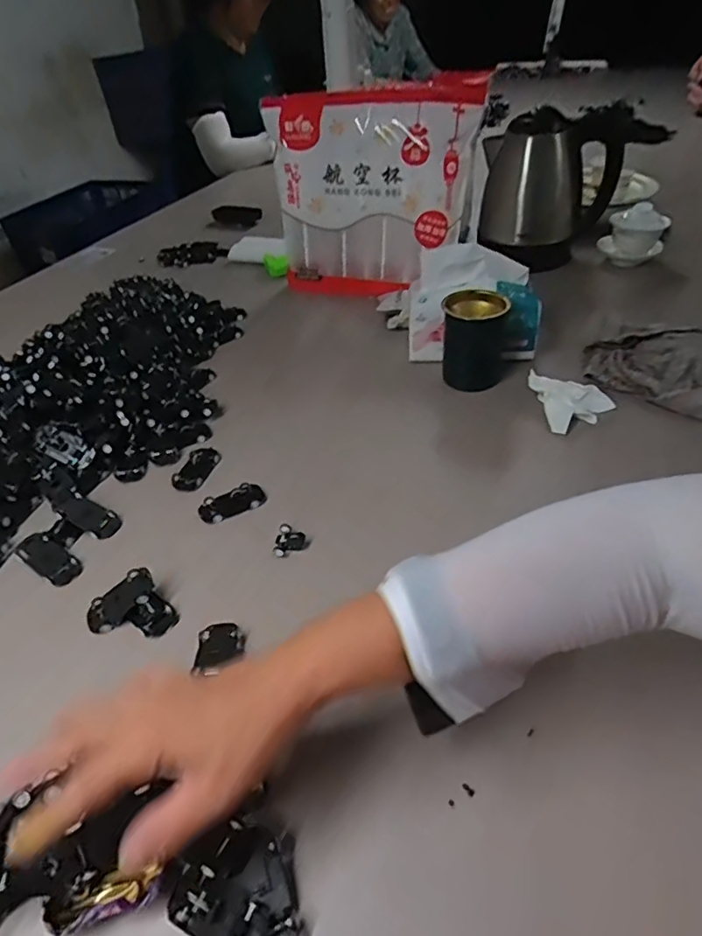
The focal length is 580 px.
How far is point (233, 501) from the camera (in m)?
0.570
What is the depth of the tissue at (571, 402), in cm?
65.9
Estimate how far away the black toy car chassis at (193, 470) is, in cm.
62.0
